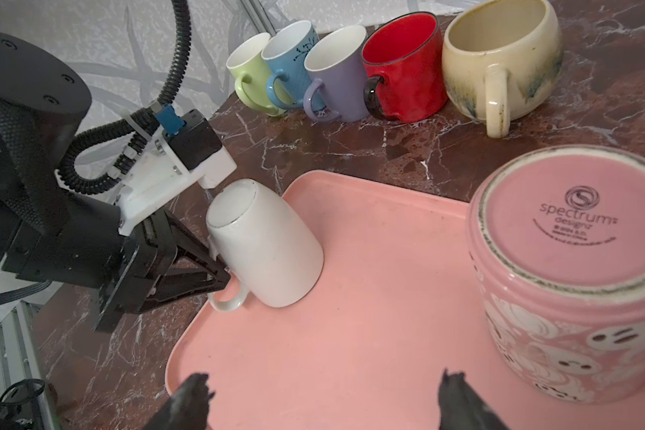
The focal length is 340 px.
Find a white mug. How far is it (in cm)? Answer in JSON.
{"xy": [266, 252], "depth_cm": 29.7}
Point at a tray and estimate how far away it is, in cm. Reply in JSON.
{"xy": [344, 361], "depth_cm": 27.5}
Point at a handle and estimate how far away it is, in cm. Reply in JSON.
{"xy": [229, 304], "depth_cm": 35.2}
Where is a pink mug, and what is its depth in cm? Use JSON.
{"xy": [581, 283], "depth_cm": 12.9}
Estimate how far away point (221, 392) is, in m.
0.31
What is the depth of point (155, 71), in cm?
69.7
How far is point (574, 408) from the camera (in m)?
0.20
